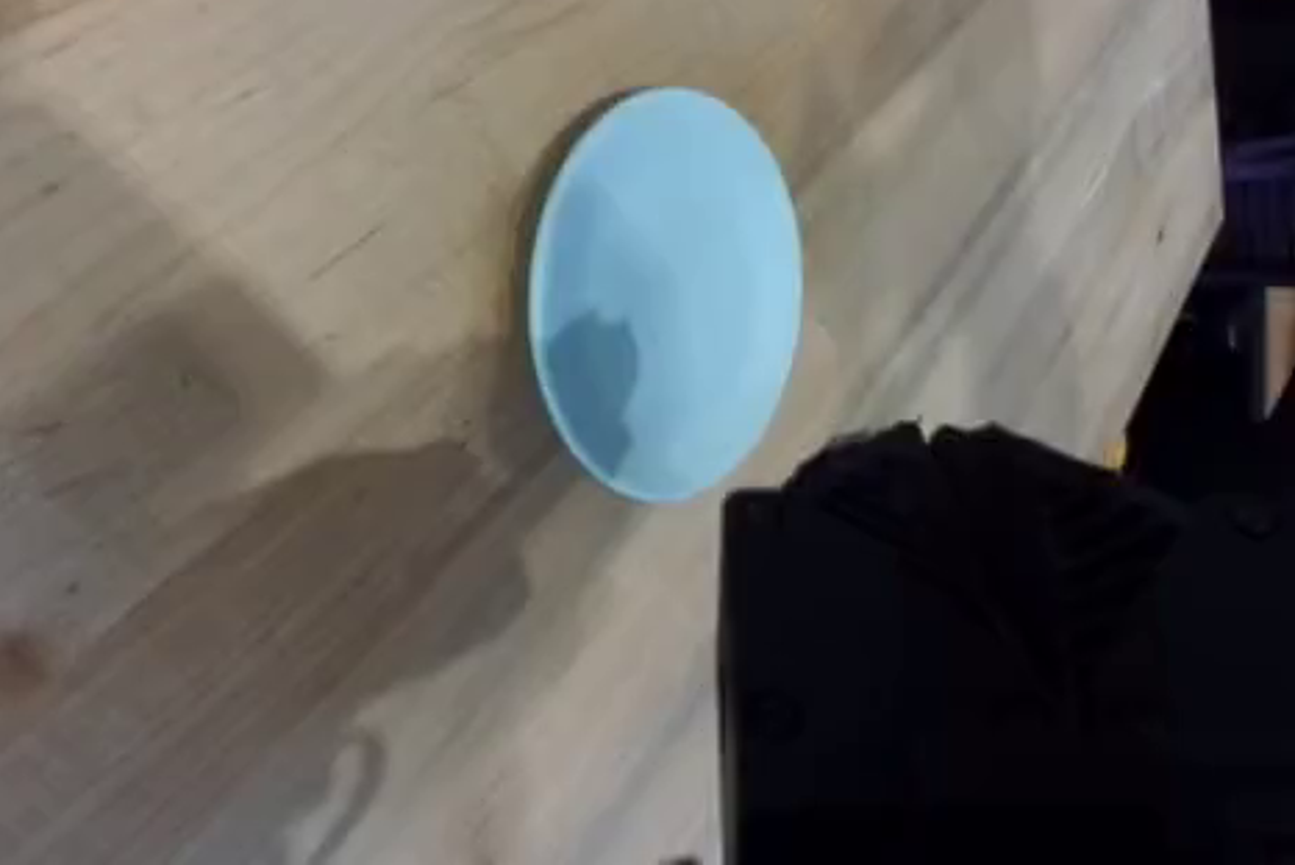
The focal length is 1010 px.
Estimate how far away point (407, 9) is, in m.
0.217
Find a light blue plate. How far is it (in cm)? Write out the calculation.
Location: (668, 240)
Opposite edges: (665, 90), (665, 499)
Size in pixels = 499 - 90 = 409 px
Physical size ≈ 11.2 cm
Distance from the camera = focal length · physical size / size in pixels = 1010 · 11.2 / 409 = 27.7 cm
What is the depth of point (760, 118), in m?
0.316
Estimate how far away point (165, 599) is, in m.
0.189
